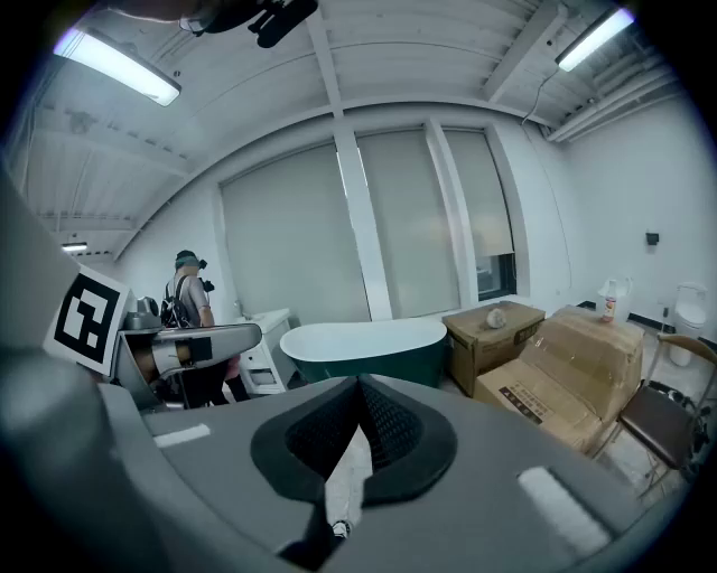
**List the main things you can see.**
Bathtub, cardboard boxes, chair, toilet, person, windows, ceiling lights

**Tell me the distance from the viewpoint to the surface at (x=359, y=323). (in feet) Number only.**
5.5

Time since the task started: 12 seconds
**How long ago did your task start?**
12 seconds ago

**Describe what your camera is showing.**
My gripper is in front of a white room with a bathtub, cardboard boxes, a chair, a toilet and a person standing on the left.

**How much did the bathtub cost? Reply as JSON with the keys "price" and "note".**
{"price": null, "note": "I can't tell the bathtub's price from the photo."}

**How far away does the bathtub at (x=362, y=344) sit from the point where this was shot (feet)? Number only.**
5.4

